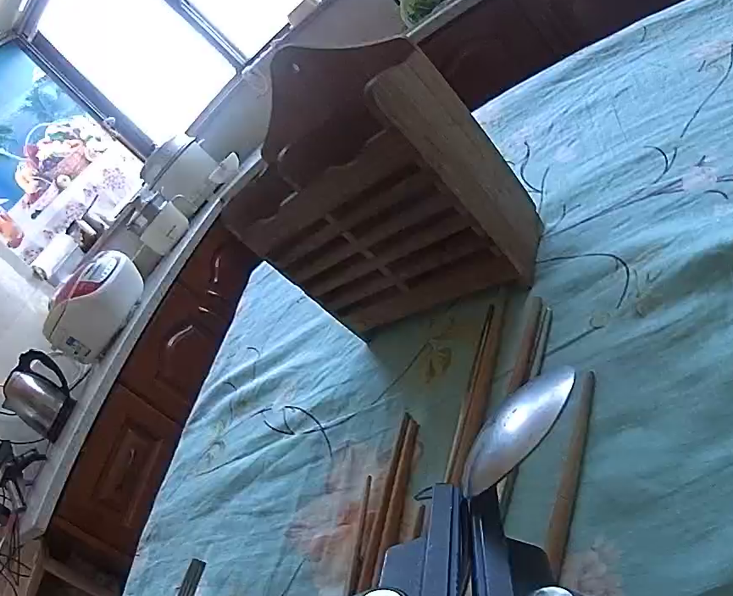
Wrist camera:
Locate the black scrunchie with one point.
black scrunchie not visible
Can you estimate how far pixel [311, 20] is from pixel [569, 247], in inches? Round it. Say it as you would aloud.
sixty-five inches
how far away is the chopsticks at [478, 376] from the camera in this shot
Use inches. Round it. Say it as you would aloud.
nine inches
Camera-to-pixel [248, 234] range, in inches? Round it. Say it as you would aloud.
twelve inches
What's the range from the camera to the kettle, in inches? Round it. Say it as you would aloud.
forty-six inches
